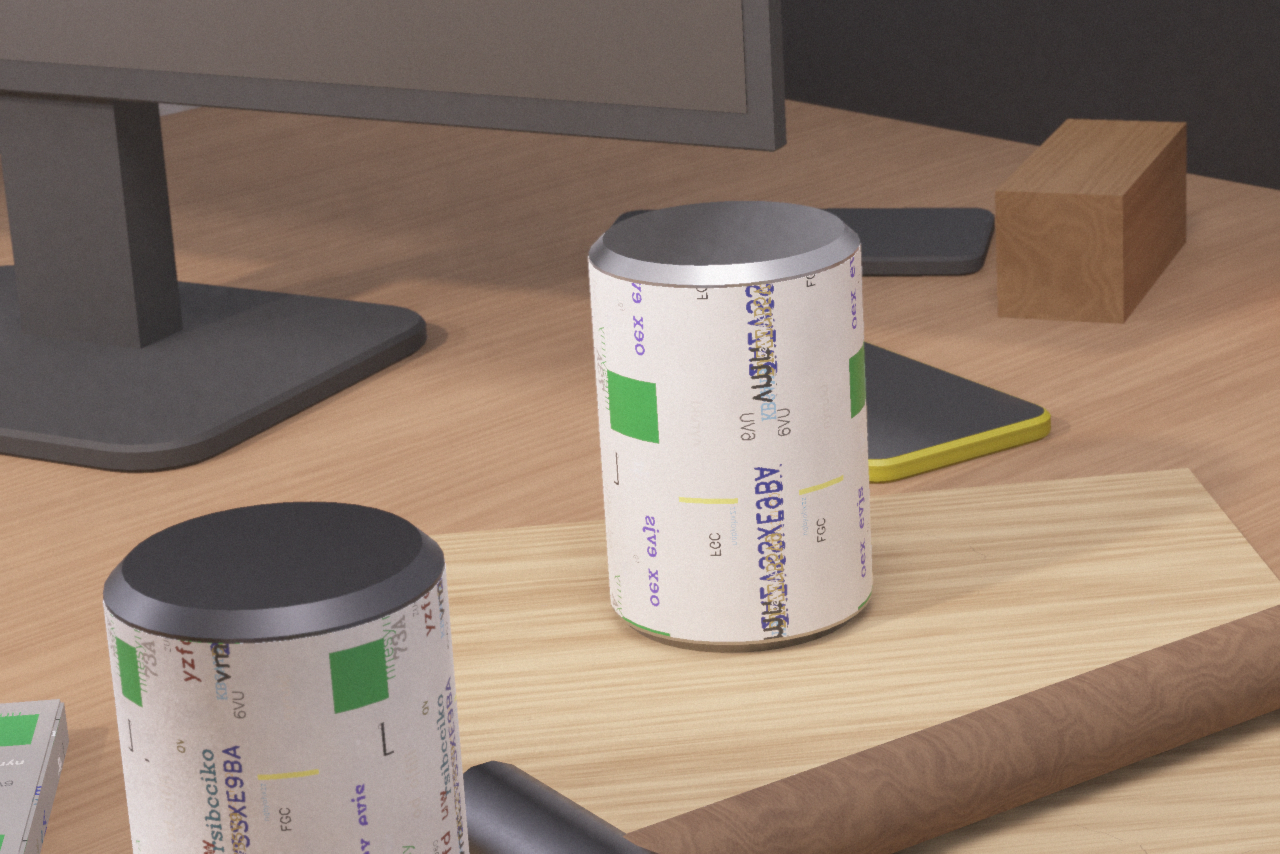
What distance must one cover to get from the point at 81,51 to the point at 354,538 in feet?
1.713

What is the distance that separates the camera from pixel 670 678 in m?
0.848

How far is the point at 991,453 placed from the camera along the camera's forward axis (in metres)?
1.006

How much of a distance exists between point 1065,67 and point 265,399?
0.450 metres

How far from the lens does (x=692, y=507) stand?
846 millimetres

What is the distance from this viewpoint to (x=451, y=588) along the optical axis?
3.018ft

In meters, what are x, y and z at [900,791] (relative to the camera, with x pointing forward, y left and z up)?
(0.728, -0.060, -0.084)

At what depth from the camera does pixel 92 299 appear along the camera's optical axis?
114.1cm

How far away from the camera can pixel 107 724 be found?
844mm

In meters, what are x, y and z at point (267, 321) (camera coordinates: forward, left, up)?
(1.161, 0.137, 0.039)

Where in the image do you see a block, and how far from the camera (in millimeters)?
(1091, 220), 1123 millimeters

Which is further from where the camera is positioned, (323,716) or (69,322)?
(69,322)

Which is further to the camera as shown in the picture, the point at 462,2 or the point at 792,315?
the point at 462,2

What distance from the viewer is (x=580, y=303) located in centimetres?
119.5

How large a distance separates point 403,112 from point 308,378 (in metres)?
0.110

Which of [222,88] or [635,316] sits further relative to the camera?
[222,88]

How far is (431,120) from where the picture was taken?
3.377ft

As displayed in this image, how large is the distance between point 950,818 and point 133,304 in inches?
19.22
